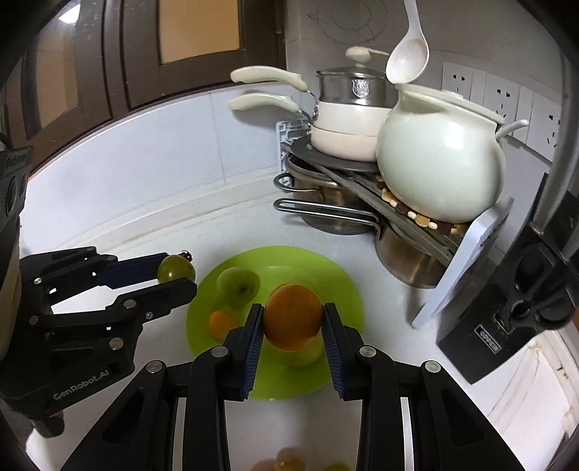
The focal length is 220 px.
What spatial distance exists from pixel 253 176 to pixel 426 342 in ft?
1.480

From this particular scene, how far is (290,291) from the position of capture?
10.9 cm

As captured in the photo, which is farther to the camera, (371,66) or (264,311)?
(371,66)

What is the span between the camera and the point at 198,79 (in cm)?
33.3

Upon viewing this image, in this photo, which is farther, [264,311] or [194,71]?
[194,71]

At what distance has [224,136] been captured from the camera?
0.388 meters

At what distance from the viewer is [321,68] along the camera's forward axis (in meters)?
0.345

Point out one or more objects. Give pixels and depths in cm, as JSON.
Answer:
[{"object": "orange fruit", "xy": [292, 317], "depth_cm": 10.1}, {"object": "green fruit", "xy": [238, 286], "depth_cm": 26.1}]

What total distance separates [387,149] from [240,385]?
0.753 ft

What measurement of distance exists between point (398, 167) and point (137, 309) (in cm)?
23.6

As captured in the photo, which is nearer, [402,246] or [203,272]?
[402,246]

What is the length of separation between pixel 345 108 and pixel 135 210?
1.460 ft

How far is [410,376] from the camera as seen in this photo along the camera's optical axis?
6.3 centimetres

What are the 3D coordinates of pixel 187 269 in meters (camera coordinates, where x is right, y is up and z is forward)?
(-0.069, -0.013, 0.135)

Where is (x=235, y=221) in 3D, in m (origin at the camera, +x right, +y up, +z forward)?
(-0.115, 0.057, 0.435)

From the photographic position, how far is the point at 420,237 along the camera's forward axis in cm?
19.4

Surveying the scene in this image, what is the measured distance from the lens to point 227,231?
1.352ft

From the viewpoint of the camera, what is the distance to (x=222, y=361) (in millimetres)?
71
